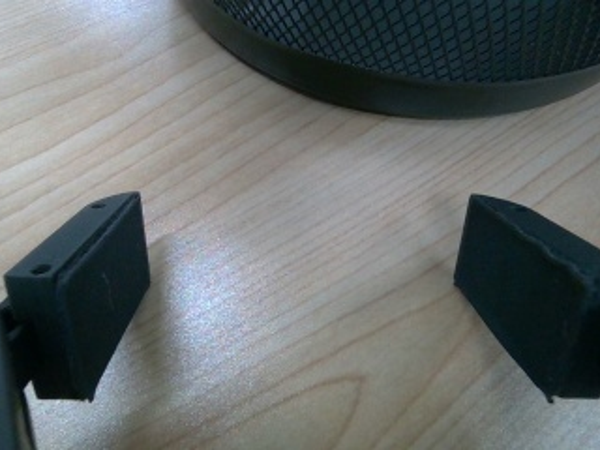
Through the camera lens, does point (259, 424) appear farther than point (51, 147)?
No

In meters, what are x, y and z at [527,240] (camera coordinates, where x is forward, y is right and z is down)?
(0.077, 0.042, 0.003)

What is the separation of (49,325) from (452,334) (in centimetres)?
8.8

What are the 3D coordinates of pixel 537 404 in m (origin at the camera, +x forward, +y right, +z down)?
(0.096, 0.055, 0.041)

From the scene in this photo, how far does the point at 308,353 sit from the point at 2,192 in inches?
3.83

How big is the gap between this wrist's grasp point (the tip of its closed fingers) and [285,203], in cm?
0.8

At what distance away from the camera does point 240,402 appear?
0.092 meters

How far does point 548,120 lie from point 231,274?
111 millimetres

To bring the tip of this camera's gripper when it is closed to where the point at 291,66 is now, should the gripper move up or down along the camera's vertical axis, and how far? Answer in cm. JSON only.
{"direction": "up", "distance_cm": 4.3}

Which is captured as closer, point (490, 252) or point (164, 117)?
point (490, 252)

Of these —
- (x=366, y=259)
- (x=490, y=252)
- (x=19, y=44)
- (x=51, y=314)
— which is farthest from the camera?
(x=19, y=44)

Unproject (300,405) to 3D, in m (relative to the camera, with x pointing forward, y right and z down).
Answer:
(0.093, 0.000, 0.041)

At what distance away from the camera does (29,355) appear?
0.203ft

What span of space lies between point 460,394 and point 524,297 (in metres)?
0.032

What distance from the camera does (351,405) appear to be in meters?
0.093

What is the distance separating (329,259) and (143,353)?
0.170 feet

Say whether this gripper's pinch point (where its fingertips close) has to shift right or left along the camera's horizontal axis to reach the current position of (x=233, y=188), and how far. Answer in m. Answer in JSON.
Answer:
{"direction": "left", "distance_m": 0.018}

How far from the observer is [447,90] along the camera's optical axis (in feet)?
0.381

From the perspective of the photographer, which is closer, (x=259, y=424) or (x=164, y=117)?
(x=259, y=424)

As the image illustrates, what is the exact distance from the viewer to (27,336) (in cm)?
6.2

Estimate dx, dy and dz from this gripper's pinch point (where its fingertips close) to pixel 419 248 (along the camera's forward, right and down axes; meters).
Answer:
(0.004, 0.033, 0.011)

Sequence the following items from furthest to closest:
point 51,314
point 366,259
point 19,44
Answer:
1. point 19,44
2. point 366,259
3. point 51,314

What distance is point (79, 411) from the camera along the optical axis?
0.292 ft

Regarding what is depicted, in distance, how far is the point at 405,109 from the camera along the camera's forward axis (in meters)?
0.125

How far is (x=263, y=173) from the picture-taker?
11.9cm

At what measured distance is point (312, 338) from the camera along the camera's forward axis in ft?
0.326
